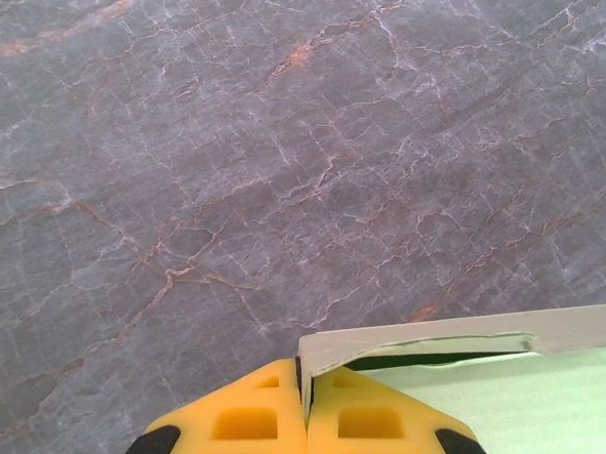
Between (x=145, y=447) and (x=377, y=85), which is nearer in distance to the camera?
(x=145, y=447)

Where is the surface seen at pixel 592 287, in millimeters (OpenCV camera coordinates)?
(161, 34, 222)

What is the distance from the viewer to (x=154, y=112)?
0.742 ft

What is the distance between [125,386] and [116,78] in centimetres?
16.7

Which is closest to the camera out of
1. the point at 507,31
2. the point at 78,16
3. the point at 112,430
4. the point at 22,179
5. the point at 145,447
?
the point at 145,447

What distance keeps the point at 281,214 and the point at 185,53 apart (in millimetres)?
115

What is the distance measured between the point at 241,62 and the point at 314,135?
0.064 meters

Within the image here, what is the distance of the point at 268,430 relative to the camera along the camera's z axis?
0.233 feet

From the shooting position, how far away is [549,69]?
0.877ft

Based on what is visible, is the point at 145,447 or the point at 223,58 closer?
the point at 145,447

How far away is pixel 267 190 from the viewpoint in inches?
8.62

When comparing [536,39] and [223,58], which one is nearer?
[223,58]

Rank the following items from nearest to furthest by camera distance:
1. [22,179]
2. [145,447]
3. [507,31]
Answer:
[145,447] → [22,179] → [507,31]

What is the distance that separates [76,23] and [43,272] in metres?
0.150

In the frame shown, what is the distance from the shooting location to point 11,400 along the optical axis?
0.575 feet

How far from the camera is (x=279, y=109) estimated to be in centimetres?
23.5

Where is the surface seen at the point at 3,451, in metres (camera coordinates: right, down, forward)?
(-0.128, 0.096, 0.169)

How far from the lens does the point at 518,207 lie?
0.233 m

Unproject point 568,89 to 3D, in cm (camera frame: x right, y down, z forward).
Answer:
(17.4, -9.0, 26.4)

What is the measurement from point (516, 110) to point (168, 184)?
0.216m

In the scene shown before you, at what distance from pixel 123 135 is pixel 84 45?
6.5 cm

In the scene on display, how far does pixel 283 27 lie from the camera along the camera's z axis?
0.254 m

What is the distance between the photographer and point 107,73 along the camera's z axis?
9.06 inches
